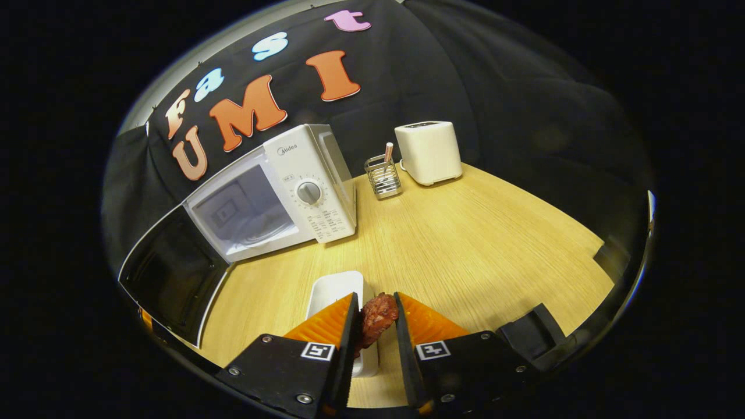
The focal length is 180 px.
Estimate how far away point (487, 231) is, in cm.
24.1
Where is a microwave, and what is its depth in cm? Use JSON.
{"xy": [275, 202], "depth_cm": 34.4}
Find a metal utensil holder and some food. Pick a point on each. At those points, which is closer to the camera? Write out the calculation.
Metal utensil holder: pixel (381, 170), depth ≈ 43.2 cm
Food: pixel (381, 309), depth ≈ 11.1 cm
Compare the depths: 11.1 < 43.2
Answer: food
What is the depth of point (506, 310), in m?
0.13
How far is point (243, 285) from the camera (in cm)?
30.9
